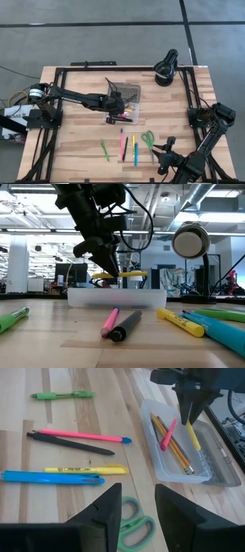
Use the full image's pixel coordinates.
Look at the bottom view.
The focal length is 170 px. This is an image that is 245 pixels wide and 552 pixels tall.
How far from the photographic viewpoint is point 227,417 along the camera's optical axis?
10.753 feet

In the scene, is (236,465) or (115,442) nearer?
(115,442)

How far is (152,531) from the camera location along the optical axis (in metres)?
0.256

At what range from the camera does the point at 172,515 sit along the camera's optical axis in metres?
0.077

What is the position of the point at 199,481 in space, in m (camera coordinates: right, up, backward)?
(0.164, -0.045, -0.350)

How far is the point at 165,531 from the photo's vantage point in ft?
0.289

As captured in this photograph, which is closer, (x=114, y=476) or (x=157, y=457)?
(x=114, y=476)

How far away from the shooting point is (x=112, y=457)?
1.009ft

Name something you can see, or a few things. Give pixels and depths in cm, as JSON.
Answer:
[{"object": "green scissors", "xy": [135, 521], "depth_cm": 25.6}]

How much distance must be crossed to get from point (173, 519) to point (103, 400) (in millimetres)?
363

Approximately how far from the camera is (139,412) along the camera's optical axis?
42.2cm

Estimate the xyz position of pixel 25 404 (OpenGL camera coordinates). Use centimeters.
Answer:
(-16.4, 9.4, -28.1)

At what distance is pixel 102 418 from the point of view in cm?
35.4

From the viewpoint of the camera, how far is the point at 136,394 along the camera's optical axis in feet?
1.562

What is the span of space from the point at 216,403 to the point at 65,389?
3.881m

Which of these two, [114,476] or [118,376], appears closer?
[114,476]

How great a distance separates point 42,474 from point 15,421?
105 millimetres

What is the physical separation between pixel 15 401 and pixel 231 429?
359.0cm
